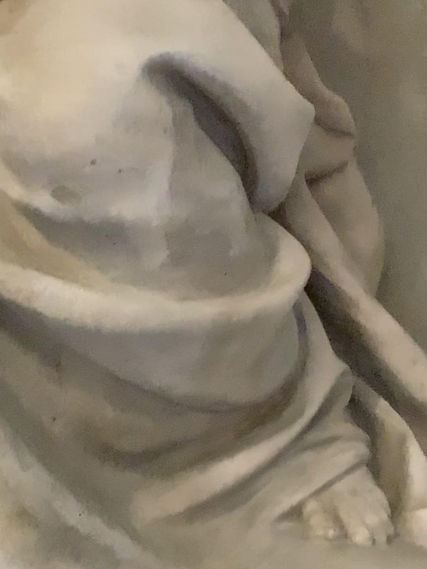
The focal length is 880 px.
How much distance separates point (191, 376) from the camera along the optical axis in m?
1.46

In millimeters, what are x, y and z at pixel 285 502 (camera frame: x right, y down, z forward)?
(132, 397, 1617)

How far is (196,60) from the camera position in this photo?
1313 mm

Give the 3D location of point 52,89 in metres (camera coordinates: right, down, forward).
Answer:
(-0.23, -0.27, 1.22)

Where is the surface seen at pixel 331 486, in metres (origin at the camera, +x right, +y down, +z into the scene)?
(0.22, 0.38, 1.67)

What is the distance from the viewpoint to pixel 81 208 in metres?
1.28

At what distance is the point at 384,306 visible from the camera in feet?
7.22

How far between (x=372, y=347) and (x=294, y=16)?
1.01 metres

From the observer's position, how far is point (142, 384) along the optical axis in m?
1.46

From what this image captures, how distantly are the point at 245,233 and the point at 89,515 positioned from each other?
1.74 ft

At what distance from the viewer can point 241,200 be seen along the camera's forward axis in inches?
58.4

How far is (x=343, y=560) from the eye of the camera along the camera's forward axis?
1482 mm

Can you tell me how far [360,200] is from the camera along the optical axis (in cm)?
208

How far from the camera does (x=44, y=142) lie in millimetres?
1224
